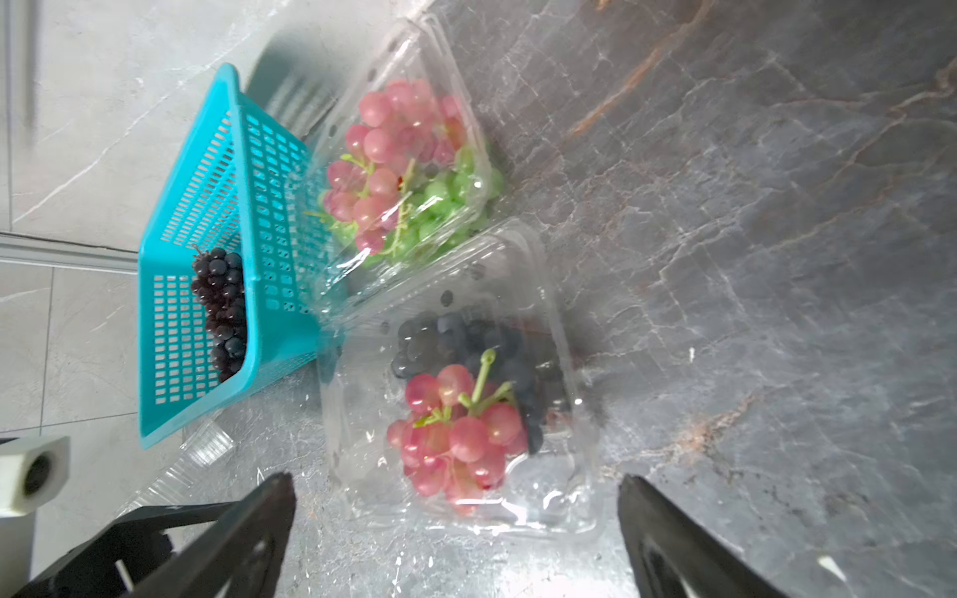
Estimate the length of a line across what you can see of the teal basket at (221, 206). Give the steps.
Actual span ≈ 25.1 cm
Edge pixels: (234, 68), (234, 401)
Span in pixels = 401 − 68 = 333 px
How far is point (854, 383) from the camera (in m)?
0.132
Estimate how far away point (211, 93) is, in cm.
30.4
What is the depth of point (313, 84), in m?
0.373
